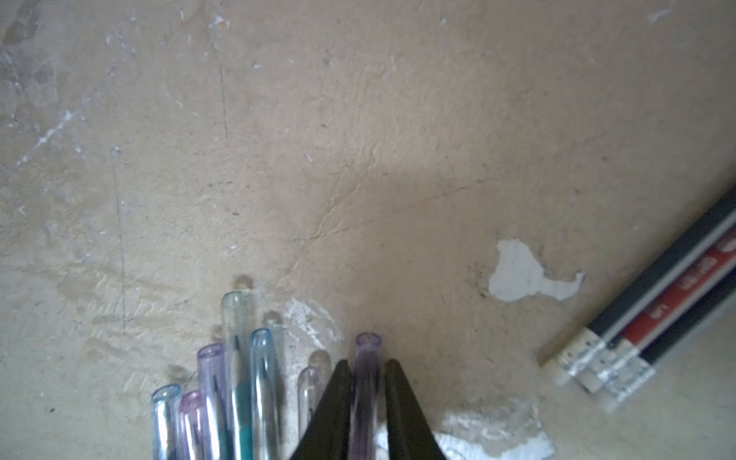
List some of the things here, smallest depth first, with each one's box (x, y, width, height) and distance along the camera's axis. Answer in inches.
1. clear glass tube: [348, 332, 34, 128], 3.8 in
2. clear glass tube: [250, 329, 29, 131], 3.9 in
3. clear glass tube: [197, 343, 34, 117], 3.9 in
4. clear glass tube: [297, 367, 29, 72], 3.9 in
5. clear glass tube: [177, 390, 28, 70], 4.0 in
6. clear glass tube: [221, 291, 34, 169], 4.1 in
7. clear glass tube: [151, 384, 31, 76], 4.1 in

